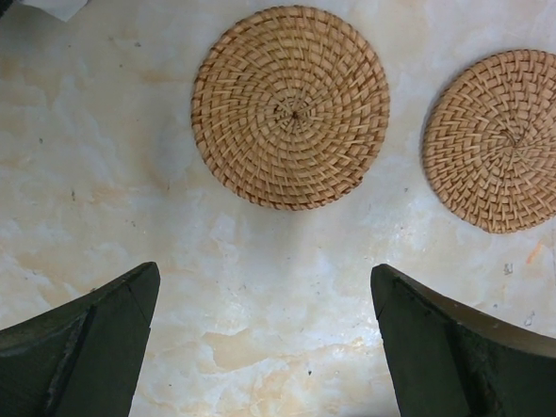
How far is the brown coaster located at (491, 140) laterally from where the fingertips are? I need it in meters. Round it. Right by 0.12 m
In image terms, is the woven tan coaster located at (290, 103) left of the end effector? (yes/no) No
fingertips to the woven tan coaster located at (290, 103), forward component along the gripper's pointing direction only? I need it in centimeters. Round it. Approx. 10 cm
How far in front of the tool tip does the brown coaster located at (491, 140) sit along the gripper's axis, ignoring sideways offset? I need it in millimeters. Approx. 85 mm
